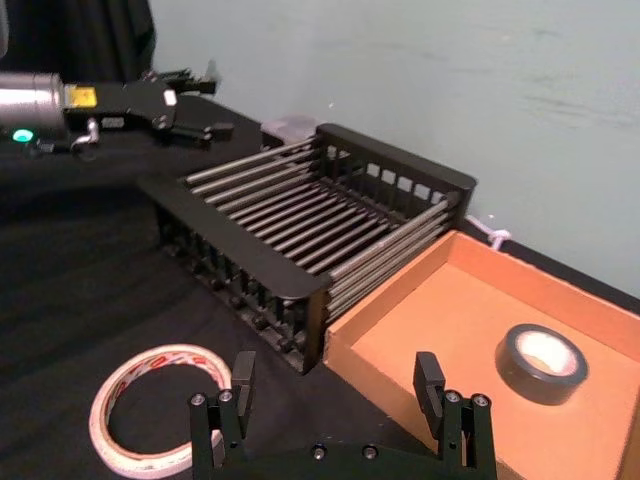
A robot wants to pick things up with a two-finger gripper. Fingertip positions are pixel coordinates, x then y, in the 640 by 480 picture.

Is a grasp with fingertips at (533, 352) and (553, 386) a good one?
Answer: No

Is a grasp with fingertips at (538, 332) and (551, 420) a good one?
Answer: Yes

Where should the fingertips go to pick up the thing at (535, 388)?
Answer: [[486, 340], [590, 402]]

